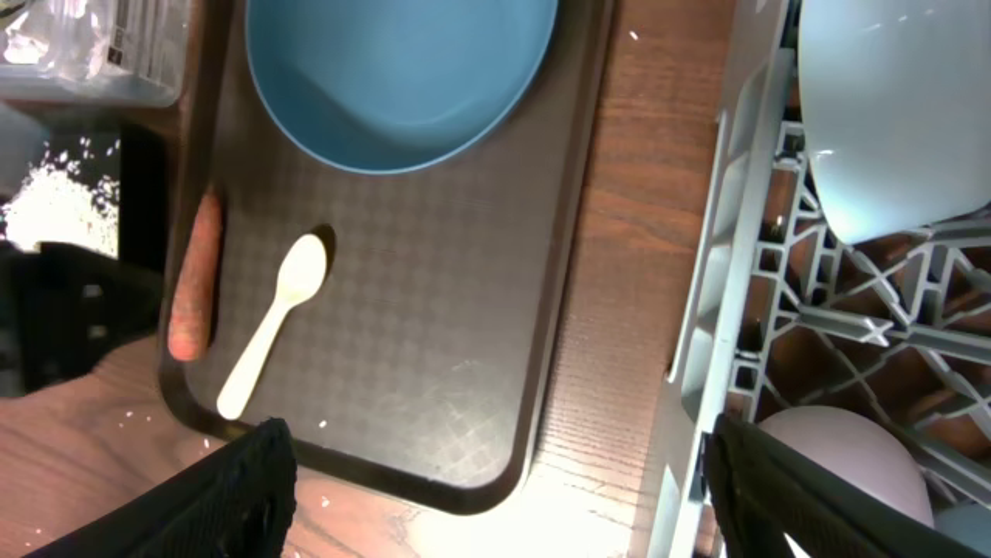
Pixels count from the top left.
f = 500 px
Wrist image vertical direction from the gripper's centerline for the white bowl seen at (897, 107) ... up
measured depth of the white bowl seen at (897, 107) (centimeters) ... 17.1
the white bowl seen at (897, 107) left/right of gripper ... right
